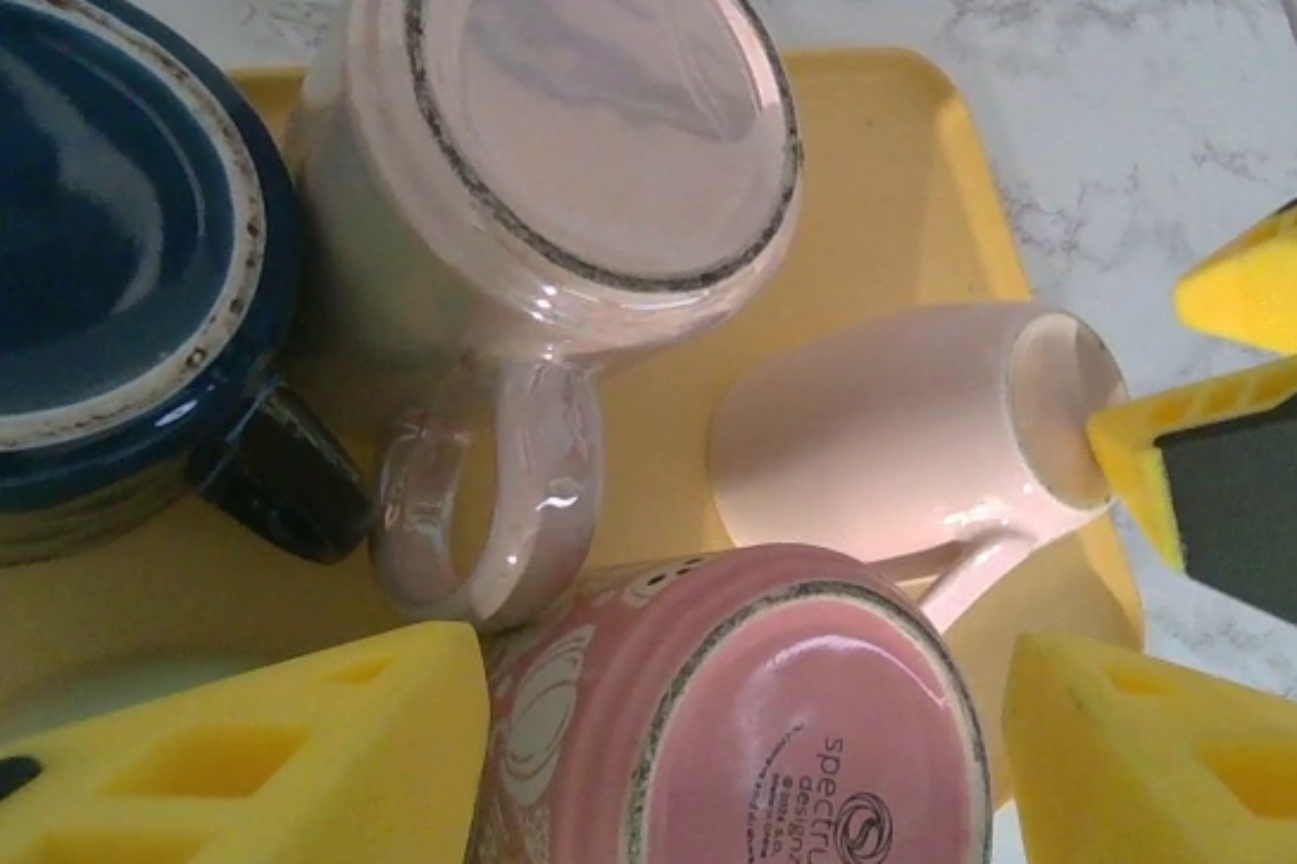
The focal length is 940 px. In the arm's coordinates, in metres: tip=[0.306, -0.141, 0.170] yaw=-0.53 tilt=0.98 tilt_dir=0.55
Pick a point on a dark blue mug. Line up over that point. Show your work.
Dark blue mug: pixel (101, 296)
Spot straight below the gripper: (363, 671)
Offset right in the picture ≈ -0.063 m
Offset up in the picture ≈ 0.051 m
Picture right, in the arm's axes = (cos(yaw), sin(yaw)) = (cos(-0.53), sin(-0.53)) = (0.863, -0.506)
Picture up, in the arm's axes = (-sin(yaw), cos(yaw)) = (0.506, 0.863)
Move = offset right * picture right + offset up * picture up = -0.063 * (0.863, -0.506) + 0.051 * (0.506, 0.863) = (-0.029, 0.076) m
Target = tip + move = (0.306, -0.141) + (-0.029, 0.076) = (0.277, -0.065) m
Length of the move = sqrt((-0.029)^2 + 0.076^2) = 0.081 m
Already lined up (within 0.02 m)? 0.081 >= 0.02, so no
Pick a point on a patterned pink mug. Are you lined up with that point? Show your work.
Patterned pink mug: pixel (767, 796)
Spot straight below the gripper: (363, 671)
Offset right in the picture ≈ 0.036 m
Offset up in the picture ≈ -0.018 m
Picture right, in the arm's axes = (cos(yaw), sin(yaw)) = (cos(-0.53), sin(-0.53)) = (0.863, -0.506)
Picture up, in the arm's axes = (-sin(yaw), cos(yaw)) = (0.506, 0.863)
Move = offset right * picture right + offset up * picture up = 0.036 * (0.863, -0.506) + (-0.018) * (0.506, 0.863) = (0.022, -0.034) m
Target = tip + move = (0.306, -0.141) + (0.022, -0.034) = (0.328, -0.175) m
Length of the move = sqrt(0.022^2 + (-0.034)^2) = 0.040 m
Lined up (within 0.02 m)? 0.040 >= 0.02, so no
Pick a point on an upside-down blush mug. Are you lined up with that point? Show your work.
Upside-down blush mug: pixel (553, 82)
Spot straight below the gripper: (363, 671)
Offset right in the picture ≈ -0.011 m (measured in the arm's xy plane; from this camera angle, the point appears right of the landing spot)
Offset up in the picture ≈ 0.090 m
Picture right, in the arm's axes = (cos(yaw), sin(yaw)) = (cos(-0.53), sin(-0.53)) = (0.863, -0.506)
Picture up, in the arm's axes = (-sin(yaw), cos(yaw)) = (0.506, 0.863)
Move = offset right * picture right + offset up * picture up = -0.011 * (0.863, -0.506) + 0.090 * (0.506, 0.863) = (0.036, 0.083) m
Target = tip + move = (0.306, -0.141) + (0.036, 0.083) = (0.342, -0.058) m
Length of the move = sqrt(0.036^2 + 0.083^2) = 0.090 m
Lined up (within 0.02 m)? 0.090 >= 0.02, so no
